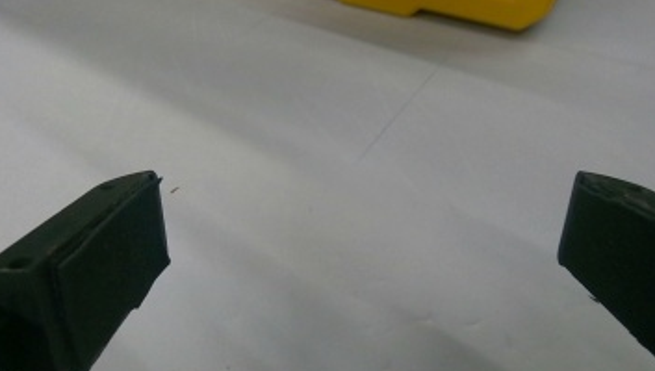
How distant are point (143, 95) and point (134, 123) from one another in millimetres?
23

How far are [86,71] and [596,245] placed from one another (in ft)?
0.839

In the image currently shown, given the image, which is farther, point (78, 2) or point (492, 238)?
point (78, 2)

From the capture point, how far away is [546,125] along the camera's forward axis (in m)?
0.178

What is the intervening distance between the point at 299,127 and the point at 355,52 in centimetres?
6.9

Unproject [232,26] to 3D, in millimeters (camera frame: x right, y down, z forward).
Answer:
(-61, -102, 256)

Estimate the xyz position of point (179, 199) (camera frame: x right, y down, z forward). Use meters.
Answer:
(-0.059, 0.005, 0.160)

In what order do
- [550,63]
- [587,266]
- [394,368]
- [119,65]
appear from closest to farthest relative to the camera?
[587,266] < [394,368] < [550,63] < [119,65]

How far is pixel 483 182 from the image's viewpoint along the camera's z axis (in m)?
0.157

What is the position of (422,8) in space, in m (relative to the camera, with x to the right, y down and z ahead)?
(0.057, -0.107, 0.240)

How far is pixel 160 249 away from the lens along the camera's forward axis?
0.087 m

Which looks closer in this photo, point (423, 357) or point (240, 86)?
point (423, 357)

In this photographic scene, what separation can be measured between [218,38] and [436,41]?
0.132 m

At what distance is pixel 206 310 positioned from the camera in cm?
12.8

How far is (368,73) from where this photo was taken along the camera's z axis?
212 mm

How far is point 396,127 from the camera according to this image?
0.182 meters

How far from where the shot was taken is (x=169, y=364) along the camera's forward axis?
0.118m

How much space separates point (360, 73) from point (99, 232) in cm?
17.0

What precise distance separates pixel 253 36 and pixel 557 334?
0.218 meters

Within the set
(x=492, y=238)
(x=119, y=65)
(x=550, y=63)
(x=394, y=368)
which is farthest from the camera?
(x=119, y=65)

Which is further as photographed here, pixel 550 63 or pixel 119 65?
pixel 119 65

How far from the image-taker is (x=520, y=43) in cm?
22.4

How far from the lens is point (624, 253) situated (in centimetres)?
7.4
